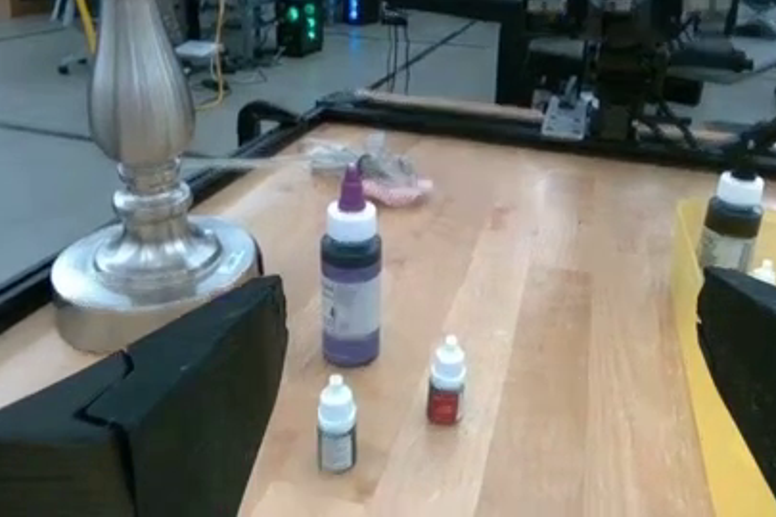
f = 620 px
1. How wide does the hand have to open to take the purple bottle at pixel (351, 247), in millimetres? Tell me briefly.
Best guess: 31 millimetres.
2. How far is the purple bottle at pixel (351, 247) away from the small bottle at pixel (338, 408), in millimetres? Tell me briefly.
85 millimetres
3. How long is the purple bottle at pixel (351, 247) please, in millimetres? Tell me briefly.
Around 116 millimetres long.
